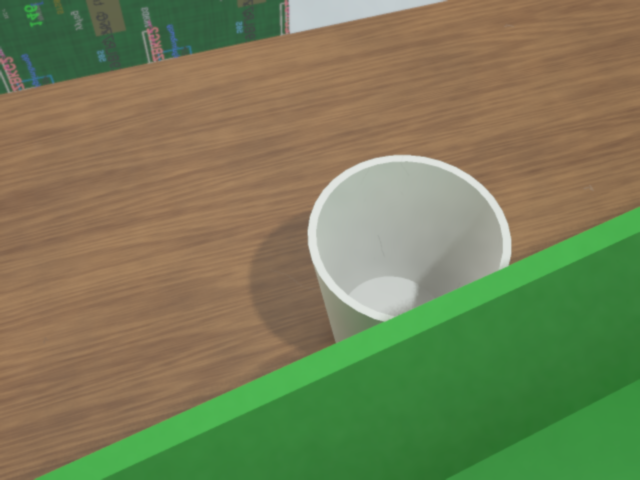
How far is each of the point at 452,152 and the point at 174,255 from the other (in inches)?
6.08

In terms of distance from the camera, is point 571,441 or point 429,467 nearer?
point 429,467

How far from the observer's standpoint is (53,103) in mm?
447

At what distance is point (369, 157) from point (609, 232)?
0.236 m

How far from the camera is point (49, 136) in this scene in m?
0.435

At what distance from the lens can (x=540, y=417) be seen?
0.327m

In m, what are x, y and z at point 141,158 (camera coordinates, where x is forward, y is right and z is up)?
(0.428, -0.093, 0.042)

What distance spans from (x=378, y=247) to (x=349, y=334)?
57 mm

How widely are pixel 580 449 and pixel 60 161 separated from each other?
0.287m

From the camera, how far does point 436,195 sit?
1.121 ft

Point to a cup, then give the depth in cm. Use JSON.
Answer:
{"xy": [401, 239], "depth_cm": 36.7}

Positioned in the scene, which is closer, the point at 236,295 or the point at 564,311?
the point at 564,311

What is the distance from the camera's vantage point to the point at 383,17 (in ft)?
1.600

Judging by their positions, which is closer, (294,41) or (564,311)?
(564,311)

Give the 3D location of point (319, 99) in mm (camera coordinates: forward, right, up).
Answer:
(452, 0, 77)

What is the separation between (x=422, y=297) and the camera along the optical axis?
0.381 m

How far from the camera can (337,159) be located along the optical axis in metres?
0.429

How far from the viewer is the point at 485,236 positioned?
32.9 centimetres
